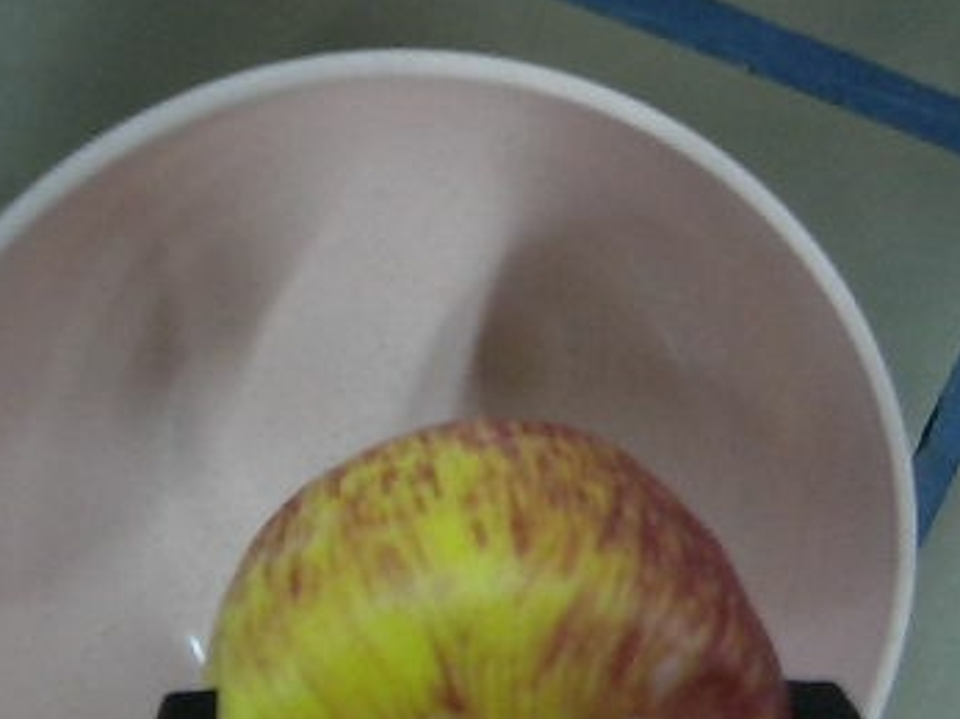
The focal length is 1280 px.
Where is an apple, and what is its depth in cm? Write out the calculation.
Location: (504, 698)
Edges: (214, 683), (784, 683)
Size in the image = 784 − 214 = 570 px
True size ≈ 5.9 cm
Depth = focal length × true size ÷ size in the image = 1280 × 5.9 ÷ 570 = 13.2 cm
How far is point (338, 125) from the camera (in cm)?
21.8
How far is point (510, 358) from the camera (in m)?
0.24
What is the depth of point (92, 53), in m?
0.23
